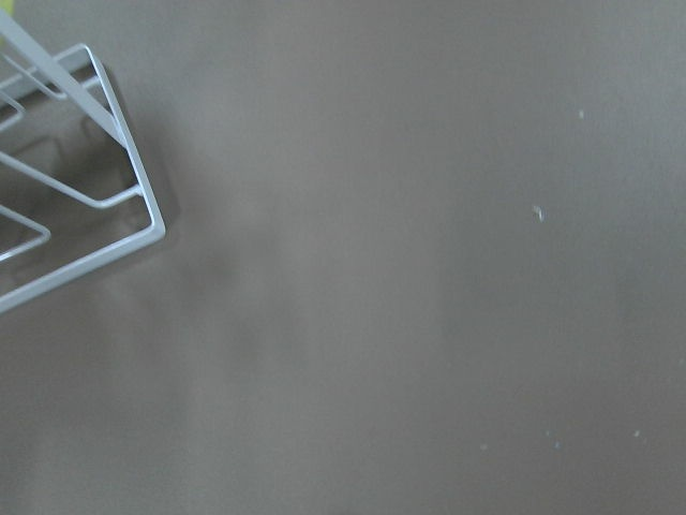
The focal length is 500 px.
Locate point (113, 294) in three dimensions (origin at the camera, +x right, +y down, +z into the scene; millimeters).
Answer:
(-130, 19, 282)

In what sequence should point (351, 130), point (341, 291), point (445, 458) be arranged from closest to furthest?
point (445, 458) < point (341, 291) < point (351, 130)

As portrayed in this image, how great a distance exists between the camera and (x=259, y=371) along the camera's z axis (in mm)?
266

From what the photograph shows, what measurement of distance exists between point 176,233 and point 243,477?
0.139 m

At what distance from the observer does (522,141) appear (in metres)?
0.283

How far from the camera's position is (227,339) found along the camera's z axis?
271 millimetres

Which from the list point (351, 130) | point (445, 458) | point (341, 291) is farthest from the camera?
point (351, 130)

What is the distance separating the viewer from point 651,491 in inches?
9.36

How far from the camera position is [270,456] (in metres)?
0.256

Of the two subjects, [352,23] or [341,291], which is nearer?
[341,291]

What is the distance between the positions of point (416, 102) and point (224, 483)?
0.235 m

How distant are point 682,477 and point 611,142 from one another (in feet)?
0.578

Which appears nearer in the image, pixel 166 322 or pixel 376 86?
pixel 166 322

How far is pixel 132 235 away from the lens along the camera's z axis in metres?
0.288

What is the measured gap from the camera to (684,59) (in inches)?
11.28

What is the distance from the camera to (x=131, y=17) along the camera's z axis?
12.76 inches

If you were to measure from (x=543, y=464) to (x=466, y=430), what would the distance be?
0.130 feet

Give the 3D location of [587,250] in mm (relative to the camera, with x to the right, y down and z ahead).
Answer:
(131, -5, 266)

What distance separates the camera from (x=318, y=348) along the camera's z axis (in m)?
0.266

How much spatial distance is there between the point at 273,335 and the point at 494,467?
13.0 centimetres

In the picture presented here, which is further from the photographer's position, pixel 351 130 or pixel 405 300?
pixel 351 130

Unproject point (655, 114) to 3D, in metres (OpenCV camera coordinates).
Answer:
(0.176, -0.083, 0.281)

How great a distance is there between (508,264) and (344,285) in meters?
0.089
